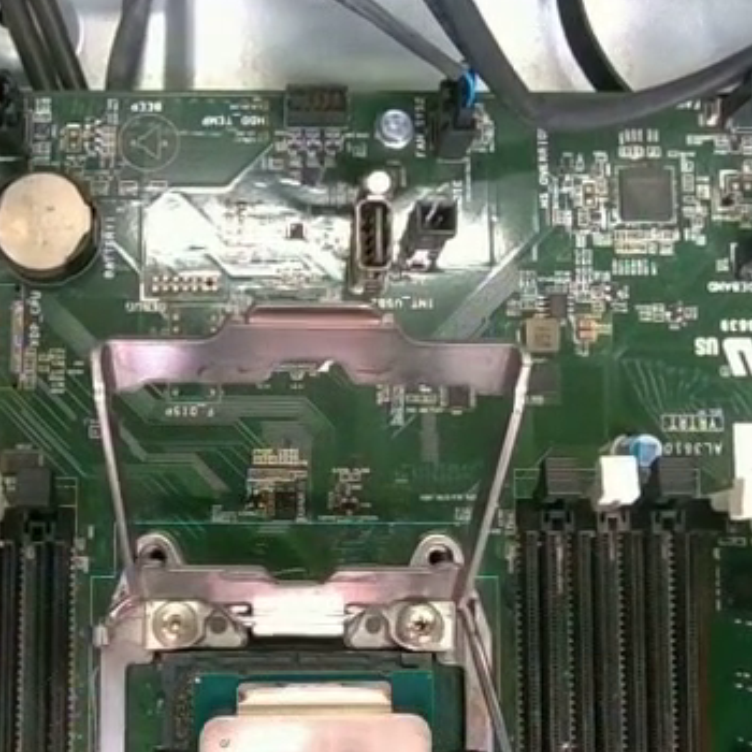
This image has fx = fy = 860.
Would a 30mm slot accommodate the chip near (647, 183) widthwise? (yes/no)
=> yes
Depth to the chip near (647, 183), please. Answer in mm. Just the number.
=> 174
